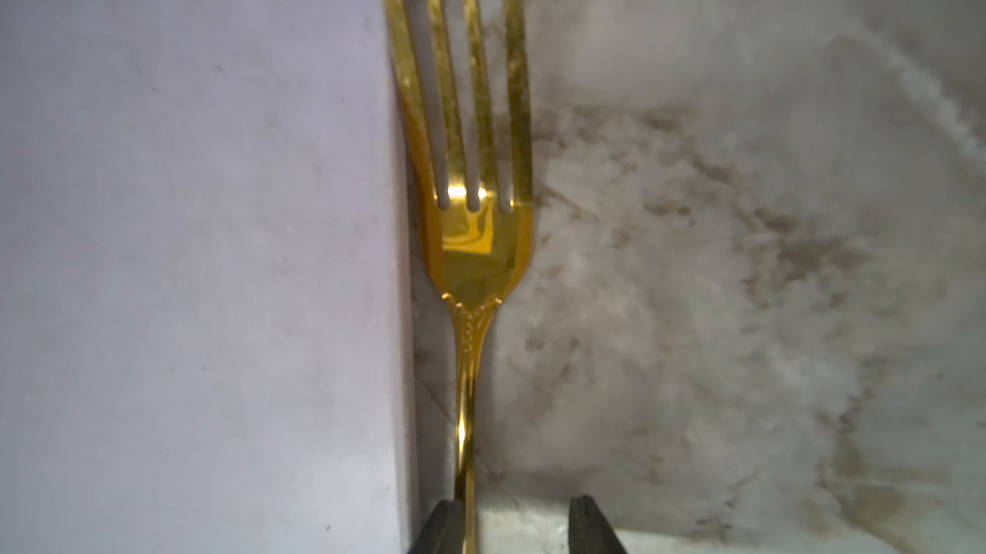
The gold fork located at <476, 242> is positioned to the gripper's left.
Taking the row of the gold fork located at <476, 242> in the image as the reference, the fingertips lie below it.
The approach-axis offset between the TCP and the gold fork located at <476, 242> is 1.9 centimeters.
